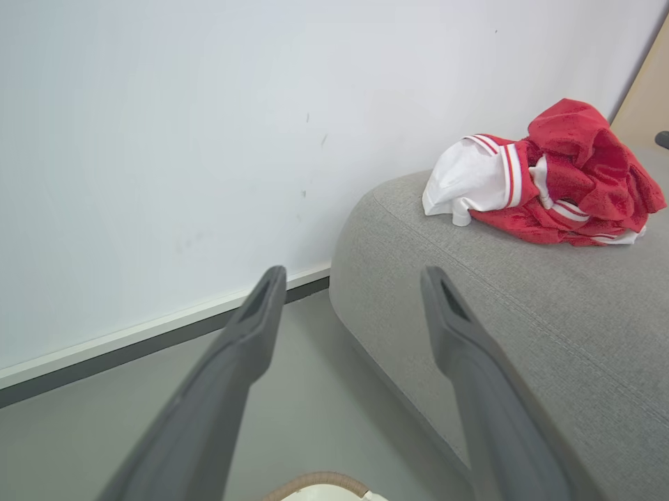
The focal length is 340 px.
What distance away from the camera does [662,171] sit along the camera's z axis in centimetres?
62.9

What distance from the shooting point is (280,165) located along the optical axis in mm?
553

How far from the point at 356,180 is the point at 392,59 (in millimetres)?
214

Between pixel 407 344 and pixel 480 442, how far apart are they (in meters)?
0.384

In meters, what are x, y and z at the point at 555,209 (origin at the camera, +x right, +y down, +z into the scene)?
(0.251, -0.046, 0.368)

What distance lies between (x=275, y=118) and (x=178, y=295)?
0.327 metres

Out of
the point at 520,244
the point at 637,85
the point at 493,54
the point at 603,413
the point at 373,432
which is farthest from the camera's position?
the point at 637,85

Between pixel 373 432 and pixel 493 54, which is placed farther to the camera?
pixel 493 54

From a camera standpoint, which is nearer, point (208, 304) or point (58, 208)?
point (58, 208)

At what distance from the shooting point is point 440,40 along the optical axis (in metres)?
0.596

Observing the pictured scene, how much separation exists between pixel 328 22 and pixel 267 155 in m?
0.202

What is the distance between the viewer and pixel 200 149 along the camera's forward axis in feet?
1.546

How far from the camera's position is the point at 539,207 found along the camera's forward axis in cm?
37.3

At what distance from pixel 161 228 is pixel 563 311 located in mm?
519

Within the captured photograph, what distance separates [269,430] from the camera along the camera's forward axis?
1.685 feet

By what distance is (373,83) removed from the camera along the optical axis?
0.569m

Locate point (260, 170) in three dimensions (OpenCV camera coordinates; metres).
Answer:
(-0.113, -0.125, 0.538)

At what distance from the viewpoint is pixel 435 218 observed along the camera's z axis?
43.6cm

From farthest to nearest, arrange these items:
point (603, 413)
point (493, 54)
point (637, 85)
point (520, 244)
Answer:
point (637, 85), point (493, 54), point (520, 244), point (603, 413)

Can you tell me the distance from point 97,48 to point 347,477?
1.719ft

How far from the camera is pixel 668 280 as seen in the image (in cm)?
34.9

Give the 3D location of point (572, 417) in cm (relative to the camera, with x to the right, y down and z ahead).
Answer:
(22.4, 15.7, 29.3)

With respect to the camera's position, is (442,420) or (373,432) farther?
(373,432)
